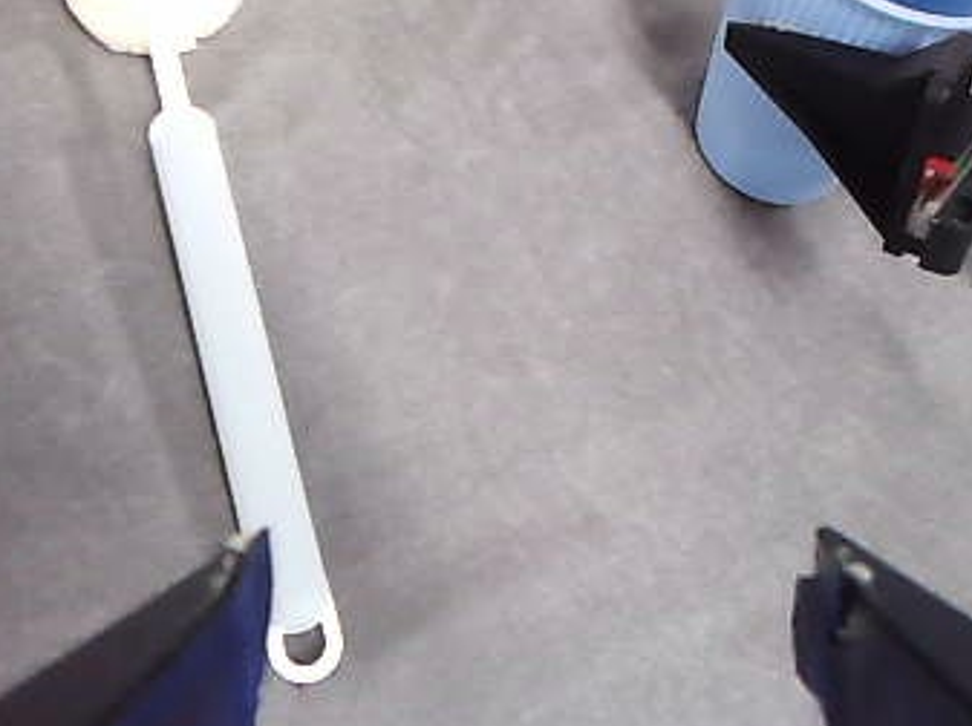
Check: the handle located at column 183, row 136 lies to the left of the end effector? Write 1 for yes and 0 for no. -> 1
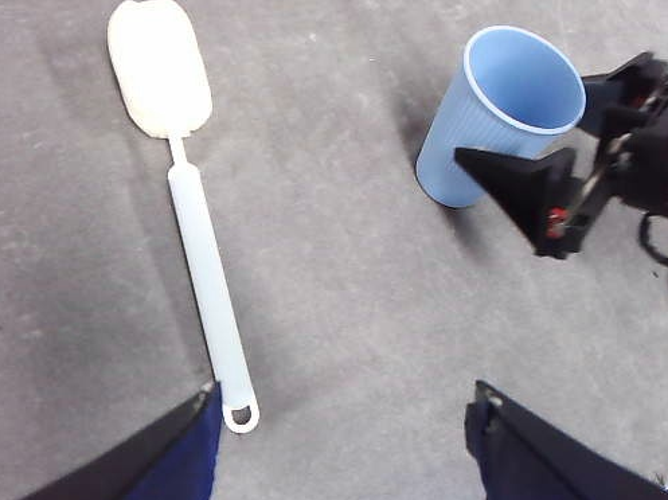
Check: the cup lies to the left of the end effector? Write 1 for yes and 0 for no. -> 0
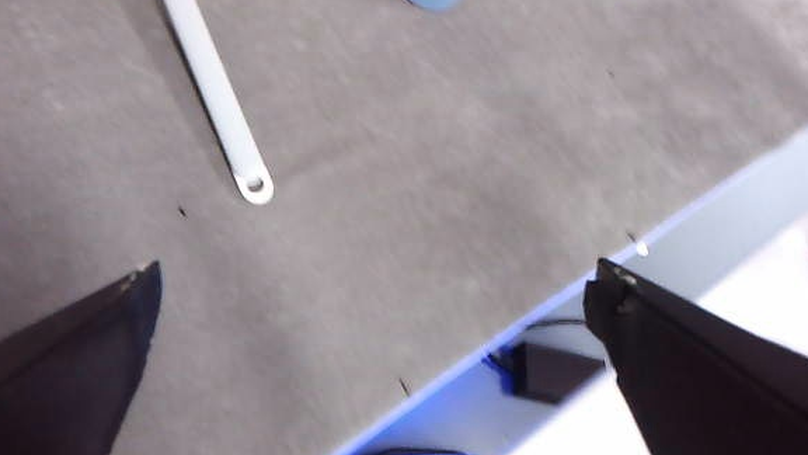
Check: the handle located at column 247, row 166 lies to the left of the end effector? Write 1 for yes and 0 for no. -> 1
